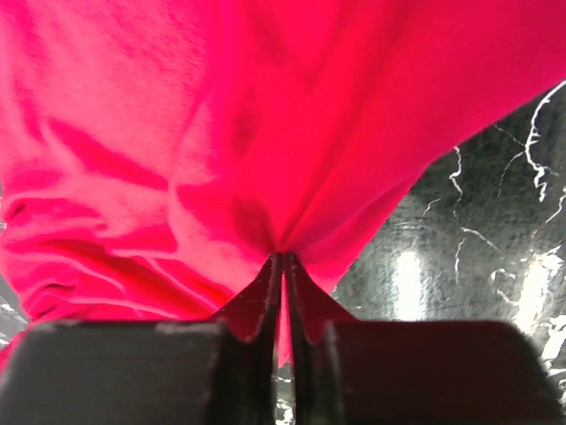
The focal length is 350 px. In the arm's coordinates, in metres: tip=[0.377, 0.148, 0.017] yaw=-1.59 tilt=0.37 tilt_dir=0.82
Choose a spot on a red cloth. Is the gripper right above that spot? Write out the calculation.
Red cloth: pixel (187, 139)
Where the gripper would land: (282, 261)
Error right in the image ≈ -0.036 m
Error up in the image ≈ 0.051 m
Image right, in the arm's axes = (cos(yaw), sin(yaw)) = (cos(-1.59), sin(-1.59)) = (-0.019, -1.000)
Image up, in the arm's axes = (-sin(yaw), cos(yaw)) = (1.000, -0.019)
Move = error right × image right + error up × image up = -0.036 × (-0.019, -1.000) + 0.051 × (1.000, -0.019) = (0.052, 0.035) m
Target = tip + move = (0.377, 0.148) + (0.052, 0.035) = (0.429, 0.183) m
Distance to move = √(0.052² + 0.035²) = 0.063 m
Lined up (within 0.02 m)? 0.063 ≥ 0.02, so no
